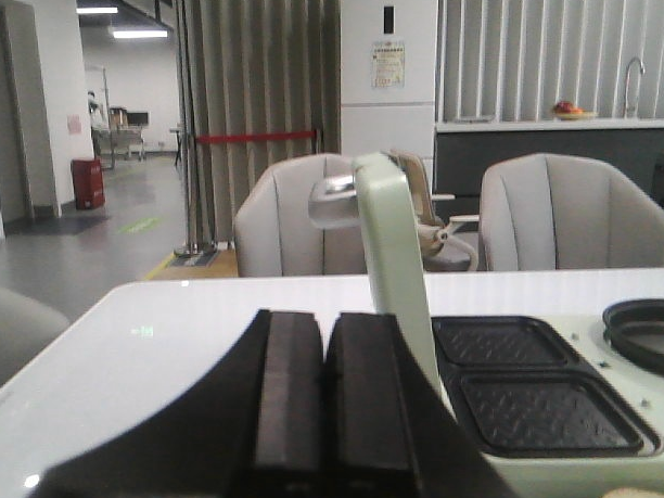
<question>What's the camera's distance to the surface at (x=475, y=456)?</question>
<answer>0.077 meters</answer>
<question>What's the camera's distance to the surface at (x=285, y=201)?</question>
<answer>1.498 meters</answer>
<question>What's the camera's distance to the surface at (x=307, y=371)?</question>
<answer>0.096 meters</answer>
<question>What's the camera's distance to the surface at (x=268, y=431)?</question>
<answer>0.080 meters</answer>
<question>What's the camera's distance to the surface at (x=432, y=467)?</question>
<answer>0.074 meters</answer>
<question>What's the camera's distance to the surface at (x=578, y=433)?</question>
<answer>0.398 meters</answer>
